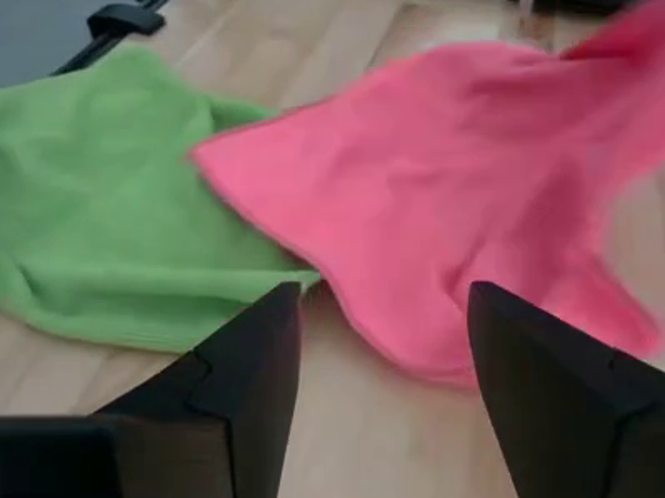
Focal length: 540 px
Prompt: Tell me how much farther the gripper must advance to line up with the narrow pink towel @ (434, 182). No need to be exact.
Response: 20 cm or so.

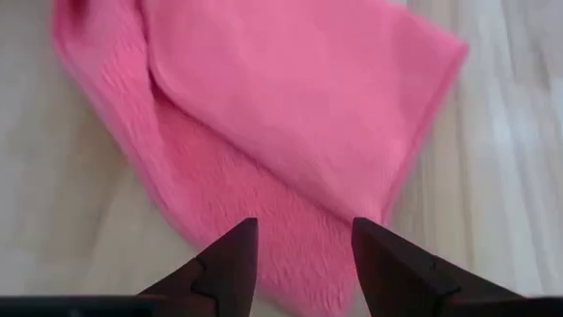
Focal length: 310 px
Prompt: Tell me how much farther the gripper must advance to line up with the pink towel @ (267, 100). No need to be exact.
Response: 5 cm or so.

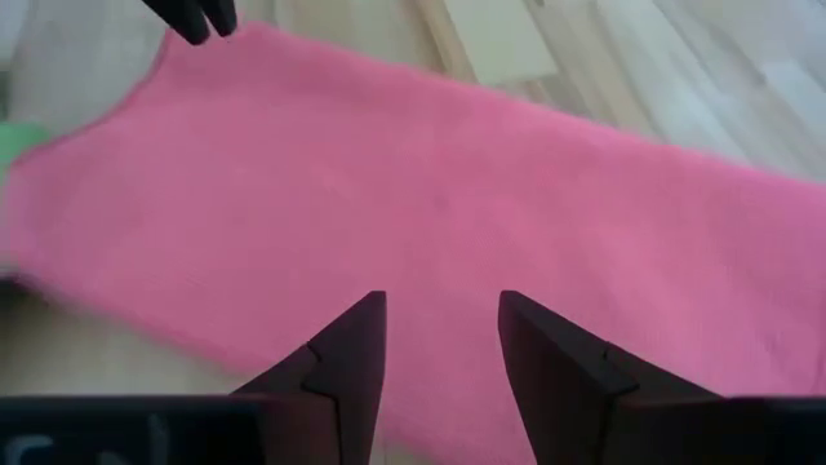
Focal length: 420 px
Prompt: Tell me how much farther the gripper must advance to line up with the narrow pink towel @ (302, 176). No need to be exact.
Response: 8 cm or so.

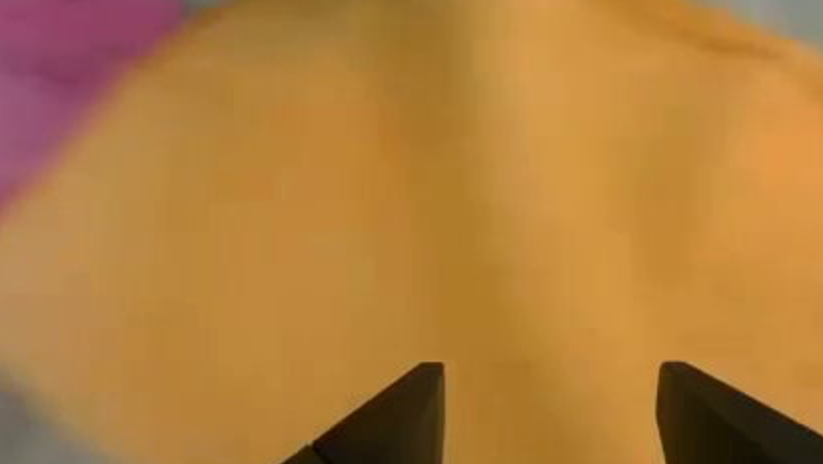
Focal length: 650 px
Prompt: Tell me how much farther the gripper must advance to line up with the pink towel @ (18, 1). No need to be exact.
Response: 10 cm or so.

